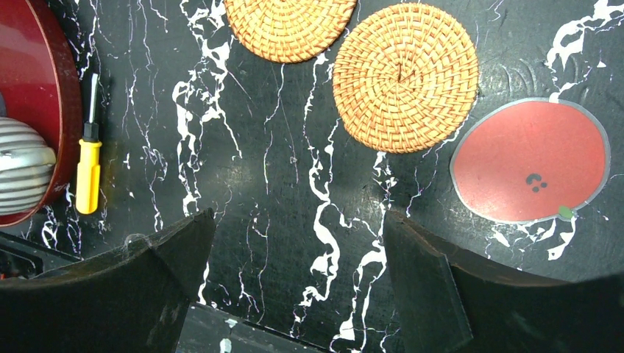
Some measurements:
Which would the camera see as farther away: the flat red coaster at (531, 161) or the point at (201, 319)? point at (201, 319)
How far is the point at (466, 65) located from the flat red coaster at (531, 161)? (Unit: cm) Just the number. 7.5
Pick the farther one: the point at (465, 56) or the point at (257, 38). point at (257, 38)
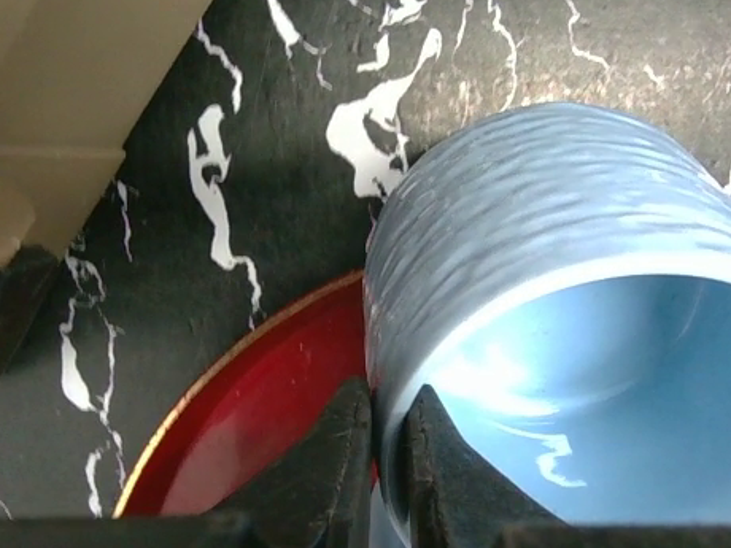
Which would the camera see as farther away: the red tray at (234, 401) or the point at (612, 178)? red tray at (234, 401)
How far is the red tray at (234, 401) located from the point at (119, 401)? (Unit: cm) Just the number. 4.1
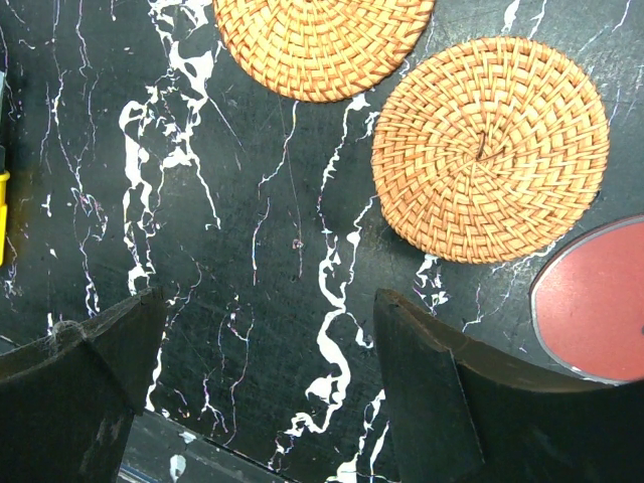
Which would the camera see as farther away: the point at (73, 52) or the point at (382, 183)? point at (73, 52)
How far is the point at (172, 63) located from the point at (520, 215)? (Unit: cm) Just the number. 19.4
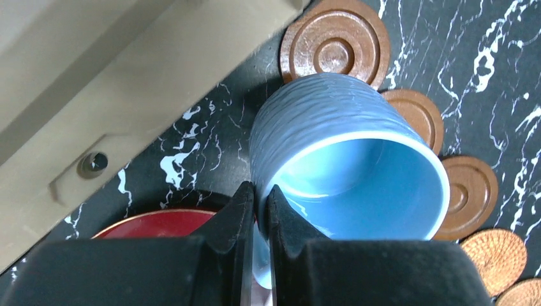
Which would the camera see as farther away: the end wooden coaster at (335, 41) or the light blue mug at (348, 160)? end wooden coaster
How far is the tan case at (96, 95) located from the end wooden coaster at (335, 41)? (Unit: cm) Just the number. 23.1
